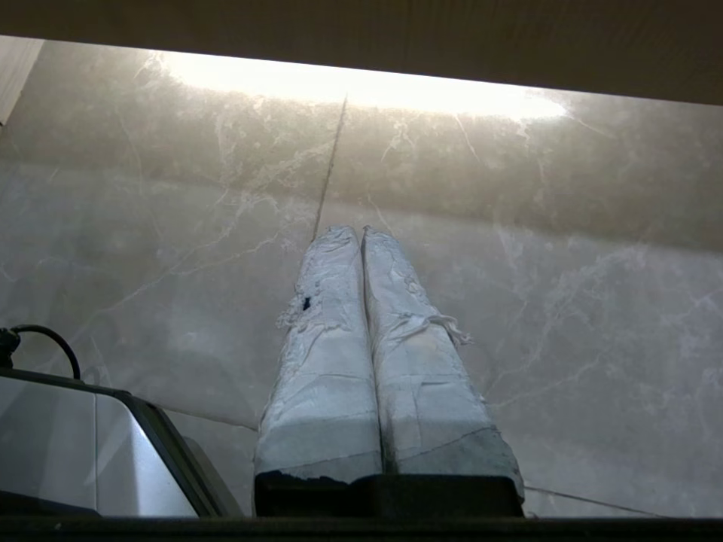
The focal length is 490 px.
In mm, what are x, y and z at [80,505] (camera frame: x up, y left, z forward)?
(-181, 216, 353)

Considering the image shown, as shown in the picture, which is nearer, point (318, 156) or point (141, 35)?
point (141, 35)

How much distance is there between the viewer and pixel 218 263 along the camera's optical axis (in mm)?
660

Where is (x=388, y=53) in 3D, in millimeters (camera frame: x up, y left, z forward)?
(229, -26, 515)

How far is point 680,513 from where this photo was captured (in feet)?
1.876

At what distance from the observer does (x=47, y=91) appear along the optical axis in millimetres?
752

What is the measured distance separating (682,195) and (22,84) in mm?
1029

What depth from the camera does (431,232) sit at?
69.7 cm

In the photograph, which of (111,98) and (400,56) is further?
(111,98)

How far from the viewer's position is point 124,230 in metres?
0.670

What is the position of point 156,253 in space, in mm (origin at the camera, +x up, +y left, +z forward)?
(25, 291, 661)

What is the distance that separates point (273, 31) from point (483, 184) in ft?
1.212

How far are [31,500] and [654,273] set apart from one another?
0.738 m

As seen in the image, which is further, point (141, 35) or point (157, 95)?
point (157, 95)

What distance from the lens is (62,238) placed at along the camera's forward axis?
0.666 meters

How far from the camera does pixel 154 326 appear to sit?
2.067 ft

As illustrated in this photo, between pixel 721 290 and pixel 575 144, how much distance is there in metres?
0.271

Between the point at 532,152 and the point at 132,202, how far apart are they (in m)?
0.594

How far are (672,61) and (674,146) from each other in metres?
0.312

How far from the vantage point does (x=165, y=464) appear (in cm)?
37.1

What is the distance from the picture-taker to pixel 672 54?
480 mm
